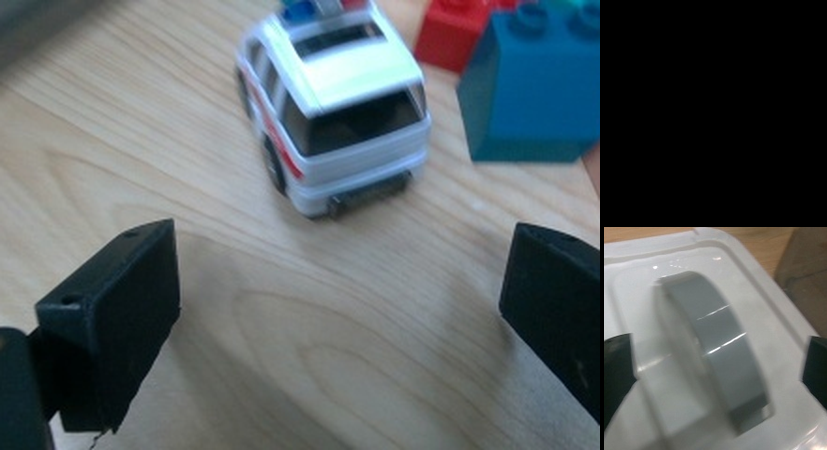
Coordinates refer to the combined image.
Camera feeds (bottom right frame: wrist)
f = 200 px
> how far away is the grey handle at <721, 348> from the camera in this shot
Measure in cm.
9.8cm
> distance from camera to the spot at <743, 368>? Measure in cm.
10.1cm
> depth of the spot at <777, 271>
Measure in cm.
21.1cm
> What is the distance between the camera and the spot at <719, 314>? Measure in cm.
10.4cm
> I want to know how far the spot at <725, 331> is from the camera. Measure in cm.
10.1cm
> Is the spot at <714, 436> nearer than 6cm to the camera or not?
nope
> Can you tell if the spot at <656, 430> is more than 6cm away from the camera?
yep
